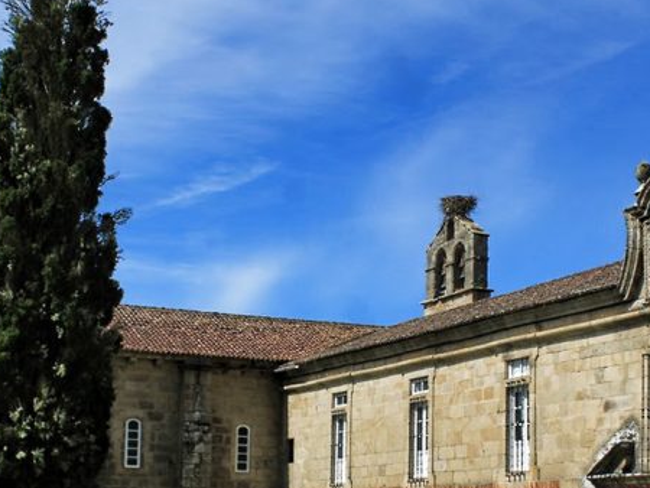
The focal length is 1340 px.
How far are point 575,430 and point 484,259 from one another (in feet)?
38.8

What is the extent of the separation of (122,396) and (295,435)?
4.88 metres

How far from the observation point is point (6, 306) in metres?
24.5

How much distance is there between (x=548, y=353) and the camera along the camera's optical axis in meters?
26.7

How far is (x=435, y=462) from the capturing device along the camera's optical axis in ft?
98.7

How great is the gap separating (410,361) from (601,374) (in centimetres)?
700

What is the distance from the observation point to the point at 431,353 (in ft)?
101

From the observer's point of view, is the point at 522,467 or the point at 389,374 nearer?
the point at 522,467

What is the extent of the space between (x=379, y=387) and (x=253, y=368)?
5.64 metres

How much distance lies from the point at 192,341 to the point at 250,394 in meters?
2.22

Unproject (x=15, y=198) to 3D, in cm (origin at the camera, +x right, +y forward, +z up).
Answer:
(-568, 2452, 83)

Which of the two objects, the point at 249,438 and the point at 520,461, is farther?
the point at 249,438

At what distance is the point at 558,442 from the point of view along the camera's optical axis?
85.4ft

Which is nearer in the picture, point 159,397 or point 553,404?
point 553,404

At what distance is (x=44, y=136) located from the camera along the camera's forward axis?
25107 mm

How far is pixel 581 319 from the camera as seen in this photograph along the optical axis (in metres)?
25.8

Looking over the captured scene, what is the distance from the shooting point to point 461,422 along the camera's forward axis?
96.0 ft

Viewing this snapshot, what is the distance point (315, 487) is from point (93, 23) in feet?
48.7

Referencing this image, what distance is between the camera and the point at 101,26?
25.8 m

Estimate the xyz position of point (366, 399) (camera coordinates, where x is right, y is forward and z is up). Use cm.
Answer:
(102, 3331, -386)

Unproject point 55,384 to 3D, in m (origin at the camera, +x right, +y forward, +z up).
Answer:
(-4.97, 24.55, -2.59)
